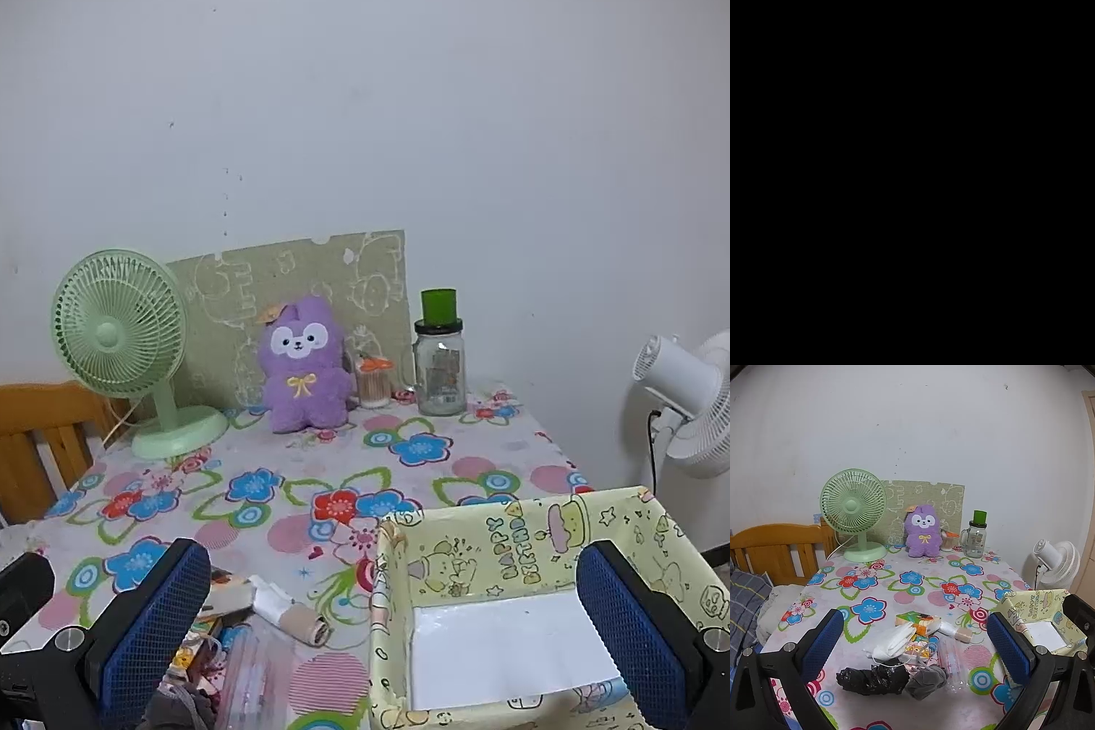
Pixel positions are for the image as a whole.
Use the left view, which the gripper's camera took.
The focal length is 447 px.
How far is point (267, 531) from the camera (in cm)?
44.5
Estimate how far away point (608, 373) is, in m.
0.828
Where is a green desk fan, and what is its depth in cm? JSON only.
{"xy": [121, 342], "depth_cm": 51.1}
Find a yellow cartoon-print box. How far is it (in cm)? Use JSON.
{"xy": [541, 566], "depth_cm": 30.1}
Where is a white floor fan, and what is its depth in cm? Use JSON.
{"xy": [711, 403], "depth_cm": 64.0}
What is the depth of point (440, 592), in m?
0.309
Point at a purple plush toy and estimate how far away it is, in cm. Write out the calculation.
Position in the image: (304, 365)
Edge pixels: (262, 370), (343, 361)
Size in pixels = sqrt((343 - 262)^2 + (370 - 361)^2) = 81 px
True size ≈ 12.9 cm
Depth = focal length * true size / size in pixels = 447 * 12.9 / 81 = 71.2 cm
